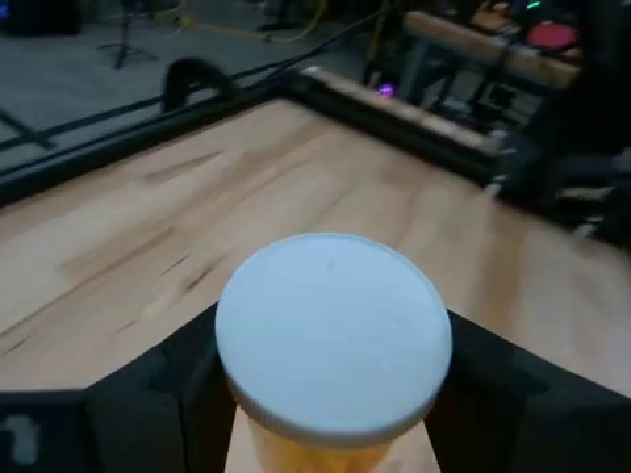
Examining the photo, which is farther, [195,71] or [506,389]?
[195,71]

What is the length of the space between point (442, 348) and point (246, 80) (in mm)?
567

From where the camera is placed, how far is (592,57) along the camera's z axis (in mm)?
441

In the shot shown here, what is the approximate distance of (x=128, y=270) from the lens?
283 mm

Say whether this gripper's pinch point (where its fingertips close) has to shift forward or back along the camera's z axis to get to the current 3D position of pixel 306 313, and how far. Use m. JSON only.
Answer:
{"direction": "back", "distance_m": 0.029}

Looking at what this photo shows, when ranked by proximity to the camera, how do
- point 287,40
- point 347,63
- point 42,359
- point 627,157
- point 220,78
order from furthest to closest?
point 287,40 → point 347,63 → point 220,78 → point 627,157 → point 42,359

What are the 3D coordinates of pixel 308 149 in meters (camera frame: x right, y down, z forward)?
(-0.010, -0.104, 0.507)

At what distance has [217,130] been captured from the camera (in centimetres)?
48.9

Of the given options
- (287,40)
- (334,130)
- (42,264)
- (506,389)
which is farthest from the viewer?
(287,40)

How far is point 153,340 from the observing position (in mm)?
245

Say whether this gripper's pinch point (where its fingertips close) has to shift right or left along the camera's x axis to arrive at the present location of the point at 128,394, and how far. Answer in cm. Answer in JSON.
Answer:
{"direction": "left", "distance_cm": 2.9}

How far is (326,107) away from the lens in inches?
24.14

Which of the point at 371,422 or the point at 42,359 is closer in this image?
the point at 371,422

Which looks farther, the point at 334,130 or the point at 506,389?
the point at 334,130

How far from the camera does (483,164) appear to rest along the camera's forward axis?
1.839ft

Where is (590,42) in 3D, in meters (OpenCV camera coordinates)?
(0.278, -0.196, 0.447)

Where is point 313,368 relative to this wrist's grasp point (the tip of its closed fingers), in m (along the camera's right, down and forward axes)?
(-0.004, 0.003, -0.035)

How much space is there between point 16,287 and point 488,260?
0.384m

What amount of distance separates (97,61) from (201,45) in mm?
1010

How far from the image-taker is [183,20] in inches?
157.20

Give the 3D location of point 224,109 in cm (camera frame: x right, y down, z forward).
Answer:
(-11.2, -15.5, 51.5)

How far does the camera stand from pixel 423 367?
0.250 feet

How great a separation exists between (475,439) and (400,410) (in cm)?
1.3

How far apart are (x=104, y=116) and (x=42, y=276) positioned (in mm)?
2249

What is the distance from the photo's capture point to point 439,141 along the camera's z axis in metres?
0.603

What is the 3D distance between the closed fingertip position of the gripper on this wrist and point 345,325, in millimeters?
30

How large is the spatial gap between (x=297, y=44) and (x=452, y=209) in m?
4.080
